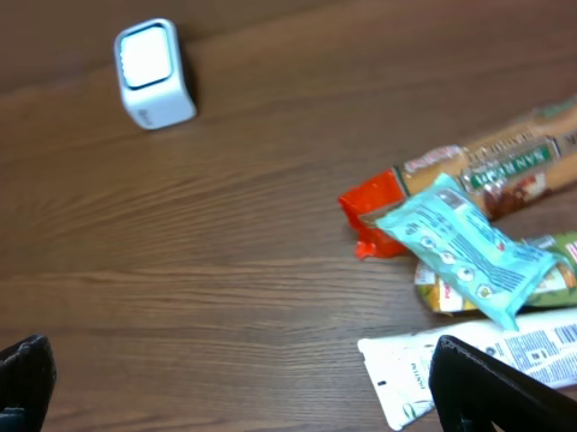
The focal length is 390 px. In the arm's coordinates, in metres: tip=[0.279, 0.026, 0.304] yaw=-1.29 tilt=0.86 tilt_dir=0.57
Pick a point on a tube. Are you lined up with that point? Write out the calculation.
Tube: pixel (569, 347)
Where the gripper would land, going straight down: (346, 368)
Error right in the picture ≈ 0.165 m
Error up in the picture ≈ 0.014 m
Picture right, in the arm's axes = (cos(yaw), sin(yaw)) = (cos(-1.29), sin(-1.29)) = (0.277, -0.961)
Picture up, in the arm's axes = (-sin(yaw), cos(yaw)) = (0.961, 0.277)
Move = error right × picture right + error up × picture up = 0.165 × (0.277, -0.961) + 0.014 × (0.961, 0.277) = (0.059, -0.155) m
Target = tip + move = (0.279, 0.026) + (0.059, -0.155) = (0.338, -0.129) m
Length of the move = √(0.059² + (-0.155)²) = 0.166 m
Lined up (within 0.02 m)? 0.166 ≥ 0.02, so no
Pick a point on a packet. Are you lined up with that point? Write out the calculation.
Packet: pixel (493, 269)
Where the gripper would land, going straight down: (346, 368)
Error right in the picture ≈ 0.125 m
Error up in the picture ≈ 0.072 m
Picture right, in the arm's axes = (cos(yaw), sin(yaw)) = (cos(-1.29), sin(-1.29)) = (0.277, -0.961)
Picture up, in the arm's axes = (-sin(yaw), cos(yaw)) = (0.961, 0.277)
Move = error right × picture right + error up × picture up = 0.125 × (0.277, -0.961) + 0.072 × (0.961, 0.277) = (0.104, -0.100) m
Target = tip + move = (0.279, 0.026) + (0.104, -0.100) = (0.383, -0.074) m
Length of the move = √(0.104² + (-0.100)²) = 0.144 m
Lined up (within 0.02 m)? 0.144 ≥ 0.02, so no
